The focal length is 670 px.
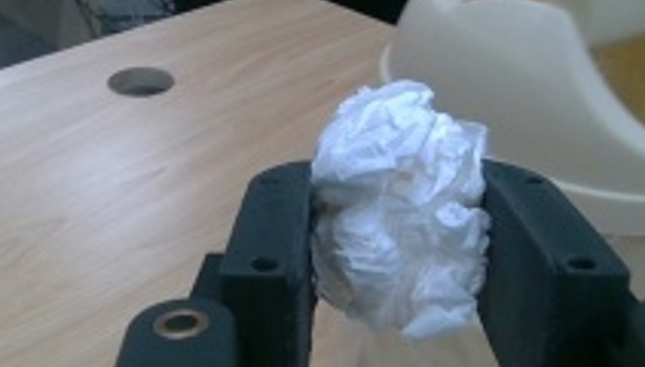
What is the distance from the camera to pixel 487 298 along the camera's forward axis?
0.10m

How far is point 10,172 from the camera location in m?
0.40

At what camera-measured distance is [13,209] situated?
375mm

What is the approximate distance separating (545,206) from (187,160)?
360 mm

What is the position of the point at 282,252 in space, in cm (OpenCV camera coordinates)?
(-0.5, 0.8, 7.9)

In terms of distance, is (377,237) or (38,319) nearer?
(377,237)

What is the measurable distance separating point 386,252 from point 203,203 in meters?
0.31

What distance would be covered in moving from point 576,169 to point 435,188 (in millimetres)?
115

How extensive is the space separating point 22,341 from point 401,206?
10.36 inches

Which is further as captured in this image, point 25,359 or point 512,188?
point 25,359

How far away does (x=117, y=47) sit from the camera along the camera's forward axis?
1.811 ft

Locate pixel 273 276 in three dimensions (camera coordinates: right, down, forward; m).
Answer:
(-0.005, 0.010, 0.074)

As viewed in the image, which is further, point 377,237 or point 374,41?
point 374,41

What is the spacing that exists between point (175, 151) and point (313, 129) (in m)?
0.10

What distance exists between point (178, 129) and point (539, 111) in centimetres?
31.0

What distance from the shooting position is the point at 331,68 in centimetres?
55.7

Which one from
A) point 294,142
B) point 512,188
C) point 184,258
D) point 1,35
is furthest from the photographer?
point 1,35

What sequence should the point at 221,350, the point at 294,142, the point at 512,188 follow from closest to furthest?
the point at 221,350 < the point at 512,188 < the point at 294,142

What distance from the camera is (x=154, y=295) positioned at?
333 mm

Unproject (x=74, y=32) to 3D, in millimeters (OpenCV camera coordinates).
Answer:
(-630, -385, 1688)

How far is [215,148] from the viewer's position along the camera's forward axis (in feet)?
1.46

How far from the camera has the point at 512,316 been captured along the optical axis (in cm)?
8.7

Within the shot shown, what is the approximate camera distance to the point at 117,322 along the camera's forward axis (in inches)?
12.50
